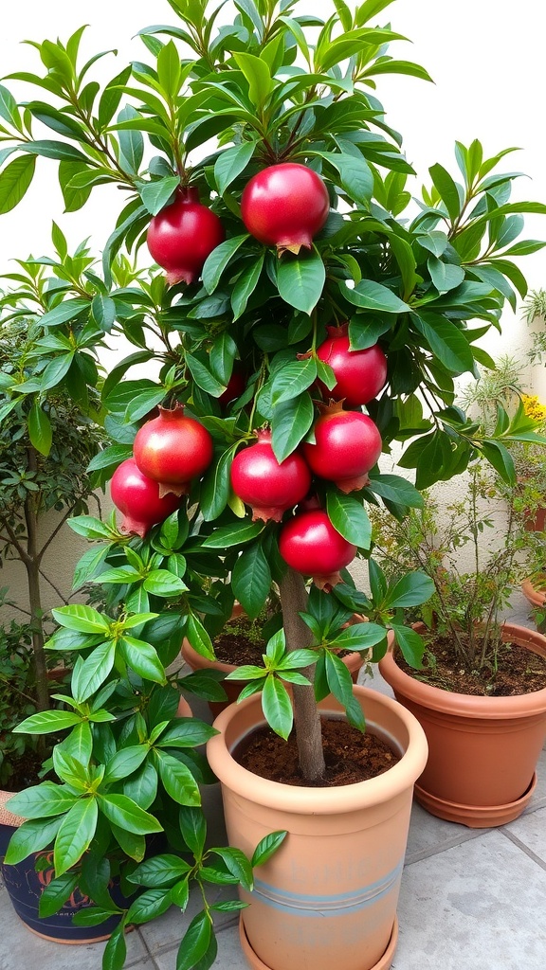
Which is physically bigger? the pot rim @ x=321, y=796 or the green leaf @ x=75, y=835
the pot rim
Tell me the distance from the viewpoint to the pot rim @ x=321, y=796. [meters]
1.060 meters
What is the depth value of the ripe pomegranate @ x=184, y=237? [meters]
0.908 meters
